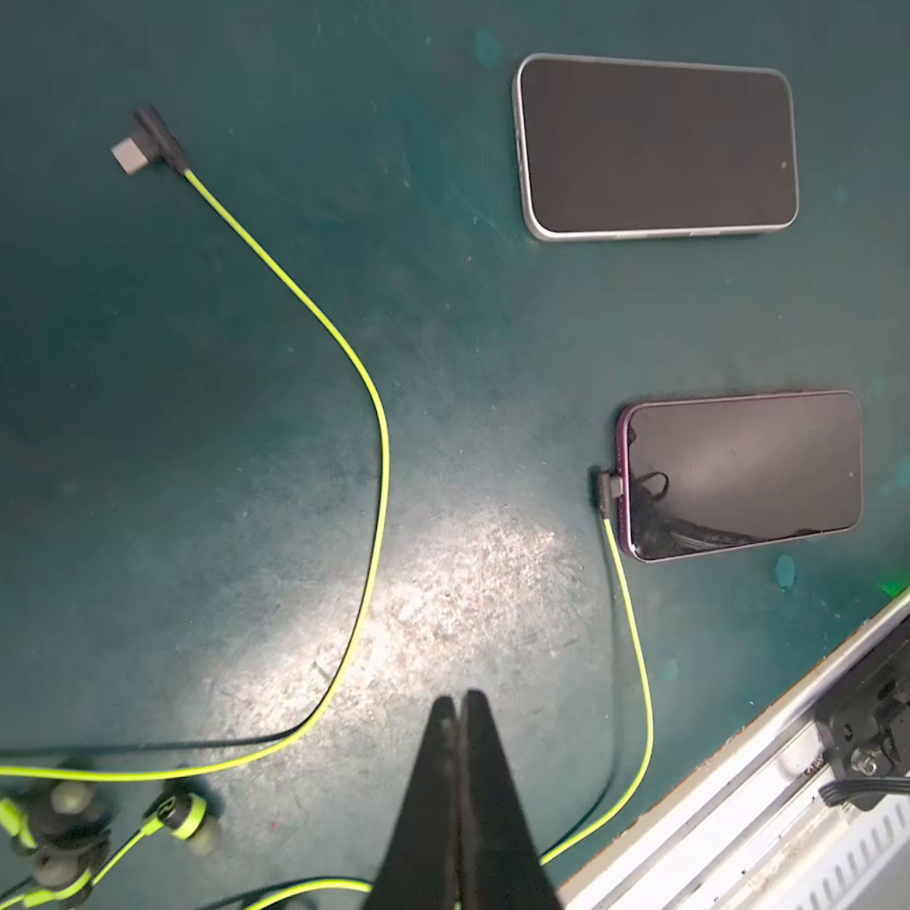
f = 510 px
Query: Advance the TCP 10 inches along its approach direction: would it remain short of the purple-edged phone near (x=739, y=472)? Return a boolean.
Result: False
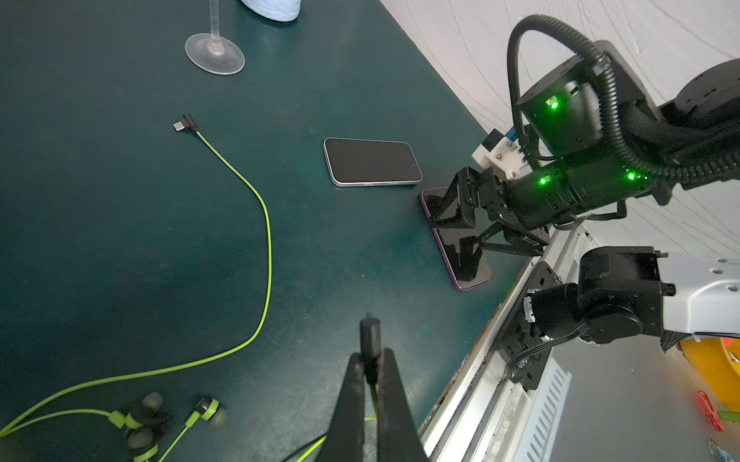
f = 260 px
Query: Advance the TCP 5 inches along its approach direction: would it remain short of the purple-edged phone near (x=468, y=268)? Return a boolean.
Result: True
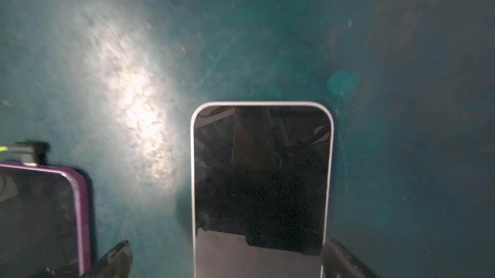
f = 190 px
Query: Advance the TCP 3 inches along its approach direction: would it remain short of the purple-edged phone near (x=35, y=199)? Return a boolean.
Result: False
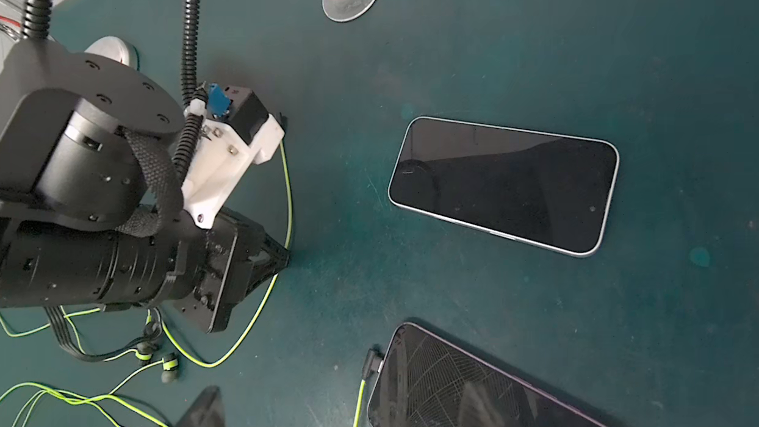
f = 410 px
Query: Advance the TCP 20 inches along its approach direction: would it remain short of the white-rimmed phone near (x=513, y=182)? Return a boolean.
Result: False
